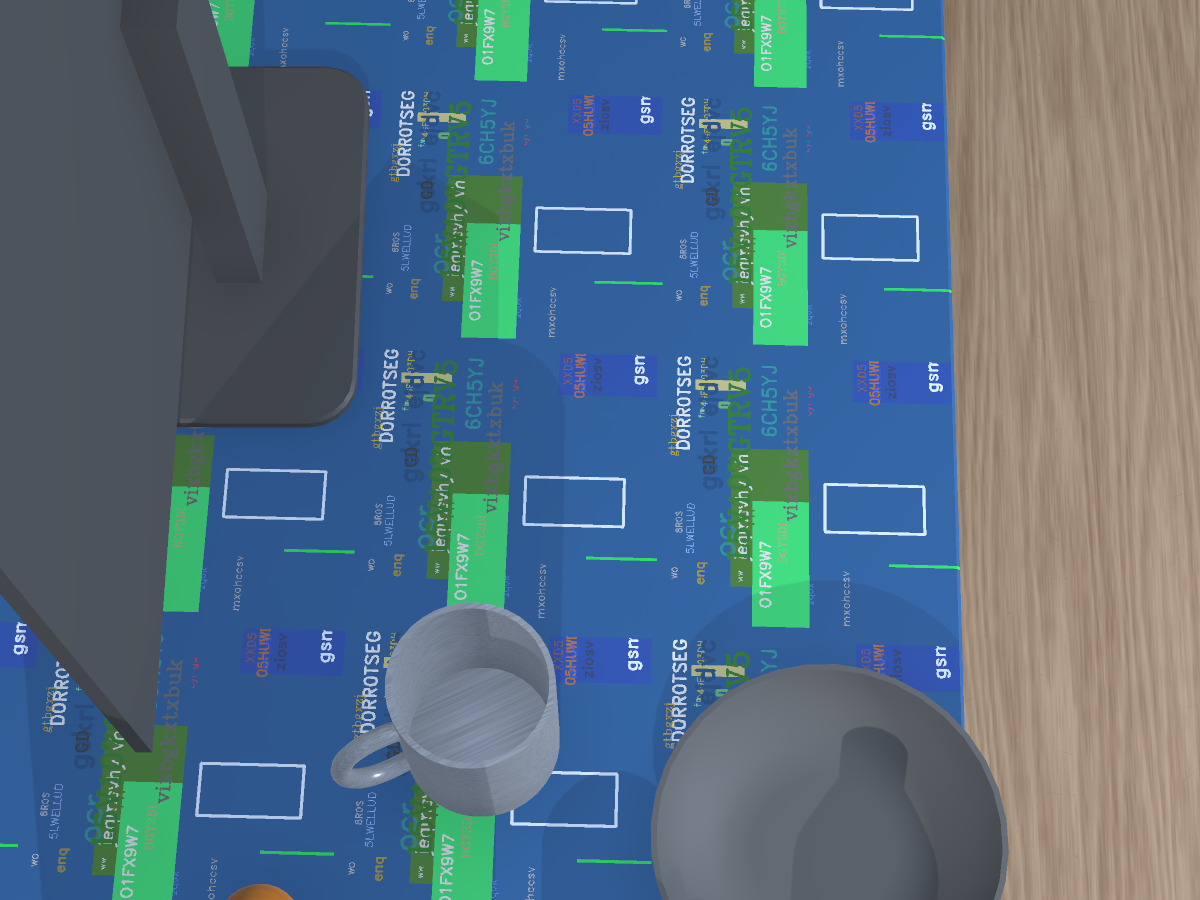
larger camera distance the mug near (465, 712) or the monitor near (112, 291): the mug
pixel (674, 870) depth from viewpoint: 113.3 cm
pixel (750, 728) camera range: 116.6 cm
